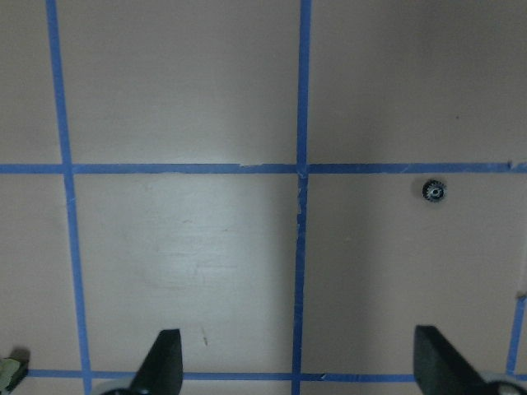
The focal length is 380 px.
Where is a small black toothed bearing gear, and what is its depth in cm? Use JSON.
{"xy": [434, 189], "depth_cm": 38.4}
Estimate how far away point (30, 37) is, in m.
0.363
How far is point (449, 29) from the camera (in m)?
0.357
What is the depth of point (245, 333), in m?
0.427
